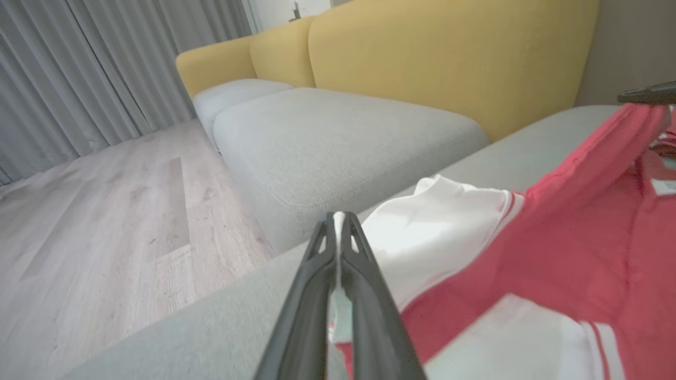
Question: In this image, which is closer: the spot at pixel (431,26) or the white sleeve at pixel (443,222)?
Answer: white sleeve at pixel (443,222)

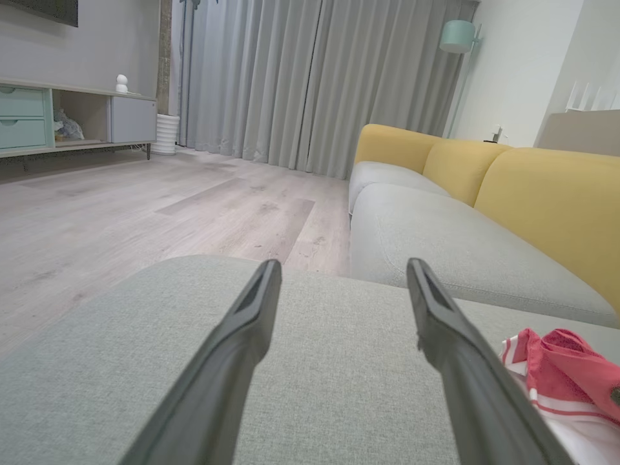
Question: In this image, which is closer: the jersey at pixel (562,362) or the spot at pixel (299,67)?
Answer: jersey at pixel (562,362)

